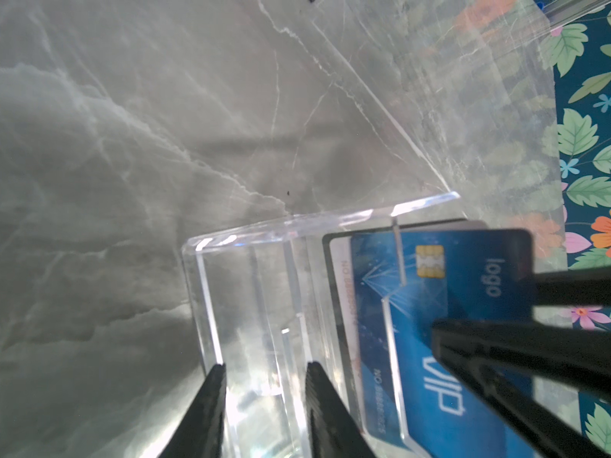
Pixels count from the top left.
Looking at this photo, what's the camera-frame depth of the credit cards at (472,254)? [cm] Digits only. 9.0
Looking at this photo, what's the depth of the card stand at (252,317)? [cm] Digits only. 12.0
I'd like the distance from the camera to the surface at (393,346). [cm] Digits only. 11.0
